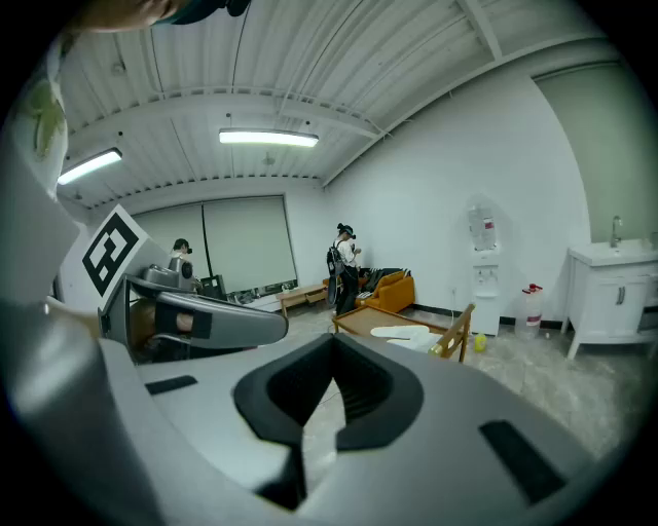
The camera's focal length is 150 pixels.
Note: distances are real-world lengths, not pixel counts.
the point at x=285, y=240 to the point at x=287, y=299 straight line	1.34 m
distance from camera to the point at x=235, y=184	2.65 m
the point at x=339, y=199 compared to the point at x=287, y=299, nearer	the point at x=287, y=299
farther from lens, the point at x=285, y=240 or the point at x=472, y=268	the point at x=285, y=240
